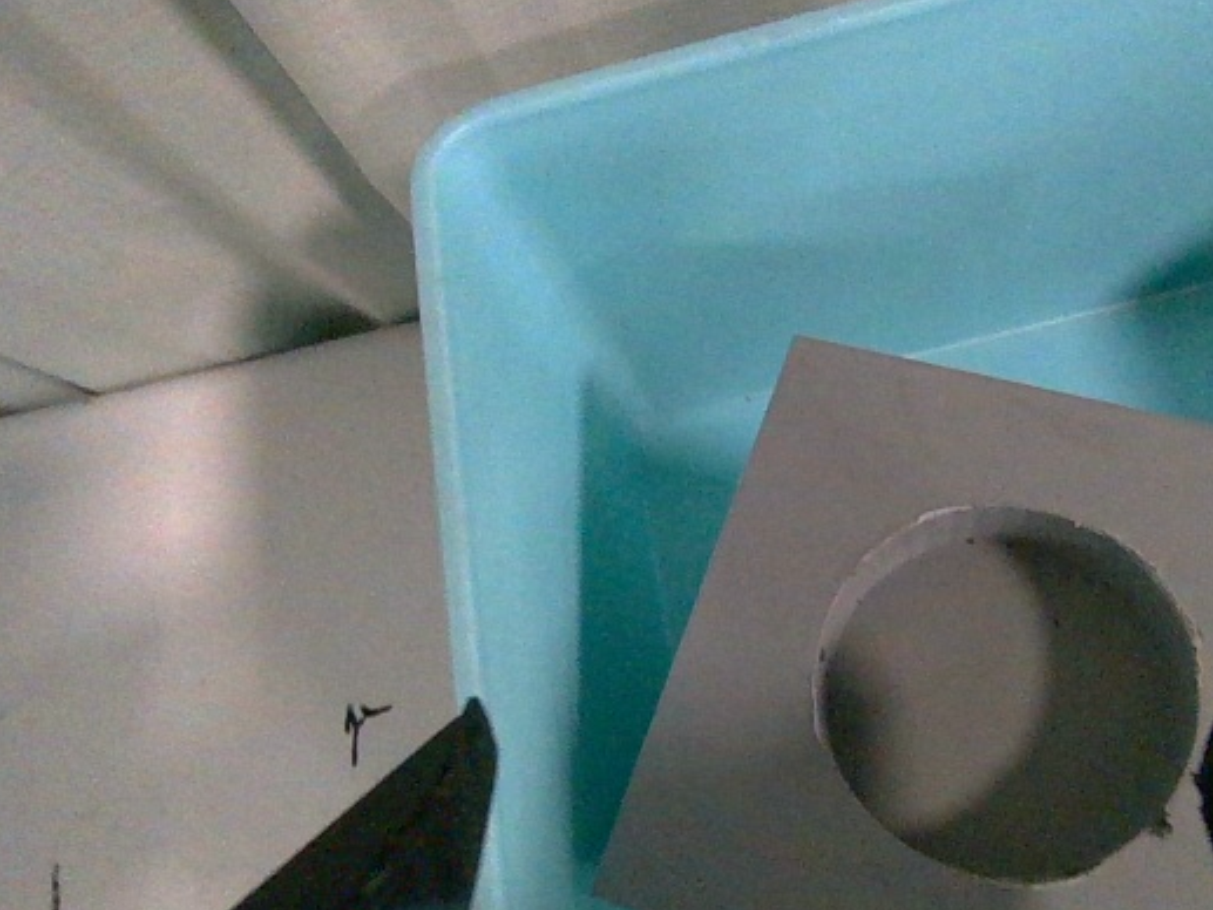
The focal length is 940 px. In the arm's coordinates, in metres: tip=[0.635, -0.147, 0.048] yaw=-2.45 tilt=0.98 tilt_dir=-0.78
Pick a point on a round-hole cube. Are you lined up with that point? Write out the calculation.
Round-hole cube: pixel (1003, 725)
Going straight down, the gripper lands at: (832, 771)
Offset right in the picture ≈ 0.024 m
Offset up in the picture ≈ 0.006 m
Picture right, in the arm's axes = (cos(yaw), sin(yaw)) = (cos(-2.45), sin(-2.45)) = (-0.770, -0.638)
Picture up, in the arm's axes = (-sin(yaw), cos(yaw)) = (0.638, -0.770)
Move = offset right × picture right + offset up × picture up = 0.024 × (-0.770, -0.638) + 0.006 × (0.638, -0.770) = (-0.015, -0.020) m
New position = tip + move = (0.635, -0.147) + (-0.015, -0.020) = (0.620, -0.167) m
Distance to move = √((-0.015)² + (-0.020)²) = 0.025 m
Lined up (within 0.02 m)? 0.025 ≥ 0.02, so no
